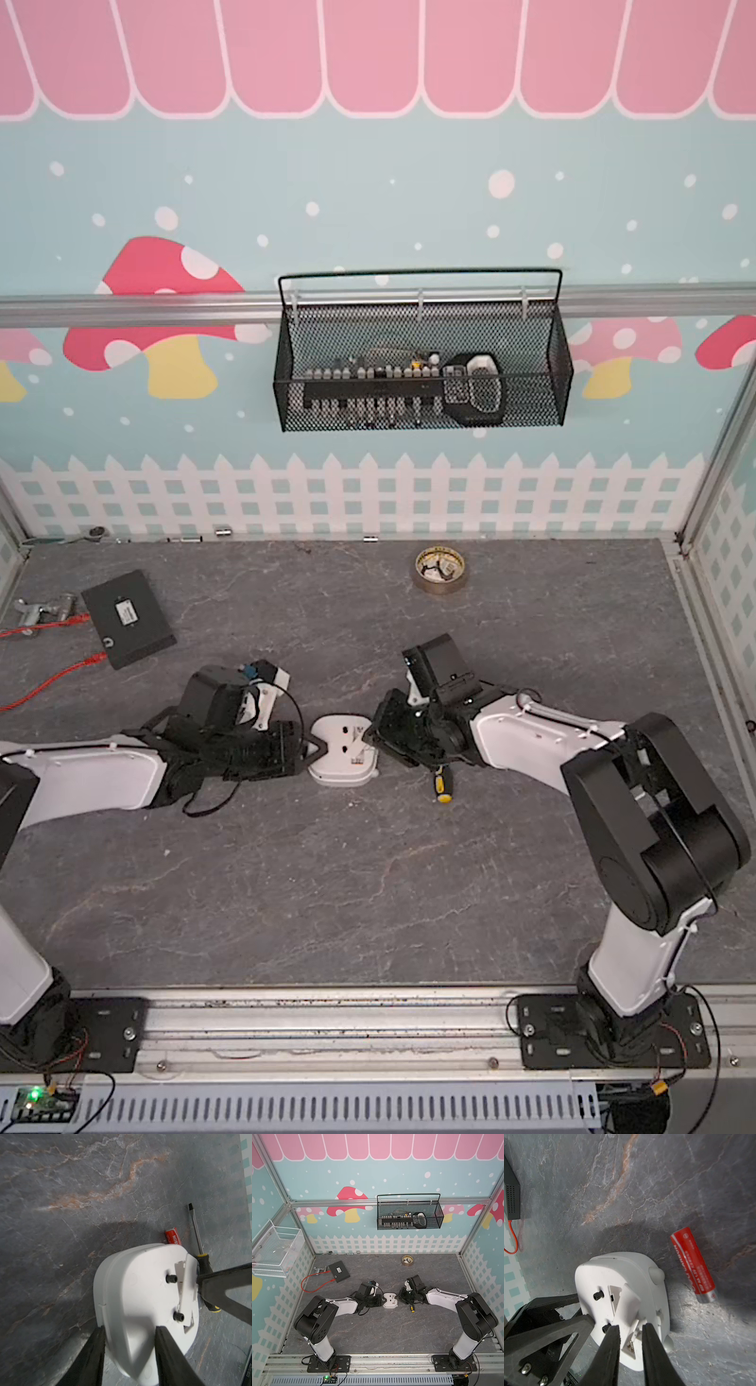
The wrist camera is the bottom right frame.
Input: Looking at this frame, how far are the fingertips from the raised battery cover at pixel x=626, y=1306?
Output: Approximately 2 centimetres.
